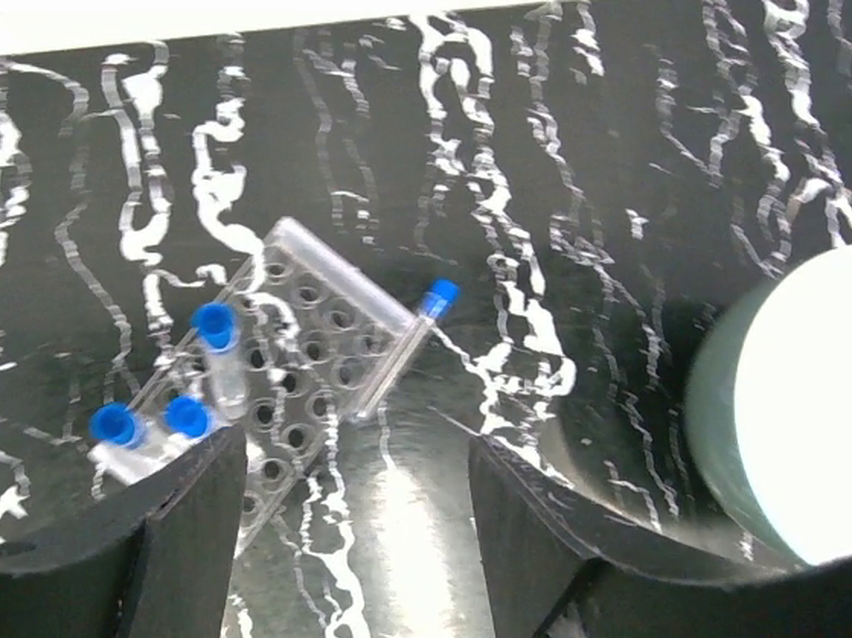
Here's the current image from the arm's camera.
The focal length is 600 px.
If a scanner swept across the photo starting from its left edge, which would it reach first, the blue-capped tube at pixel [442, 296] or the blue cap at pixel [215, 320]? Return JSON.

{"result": "the blue cap"}

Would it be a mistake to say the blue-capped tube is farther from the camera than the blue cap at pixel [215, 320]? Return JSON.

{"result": "no"}

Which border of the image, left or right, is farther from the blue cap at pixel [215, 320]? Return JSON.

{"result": "right"}

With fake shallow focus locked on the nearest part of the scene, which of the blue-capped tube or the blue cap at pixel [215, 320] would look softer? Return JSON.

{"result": "the blue-capped tube"}

